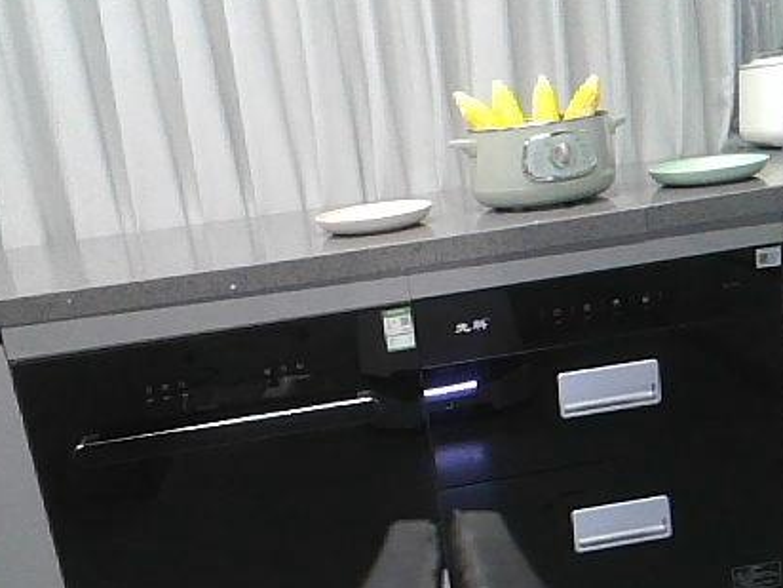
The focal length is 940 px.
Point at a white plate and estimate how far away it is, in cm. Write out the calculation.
Pixel: (375, 215)
Edges: (320, 224), (428, 210)
Size in the image = sqrt((428 - 320)^2 + (224 - 210)^2) = 109 px
Real size ≈ 17.4 cm
Depth = focal length * real size / size in the image = 940 * 17.4 / 109 = 150.1 cm
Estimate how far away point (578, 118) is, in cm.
149.6
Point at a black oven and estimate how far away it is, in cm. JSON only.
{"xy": [607, 410], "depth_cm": 151.8}
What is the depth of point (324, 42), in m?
1.932
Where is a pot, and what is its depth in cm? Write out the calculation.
Pixel: (534, 164)
Edges: (472, 173), (612, 154)
Size in the image = sqrt((612 - 472)^2 + (173 - 154)^2) = 141 px
Real size ≈ 22.8 cm
Depth = focal length * real size / size in the image = 940 * 22.8 / 141 = 152.0 cm
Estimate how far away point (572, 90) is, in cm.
200.8
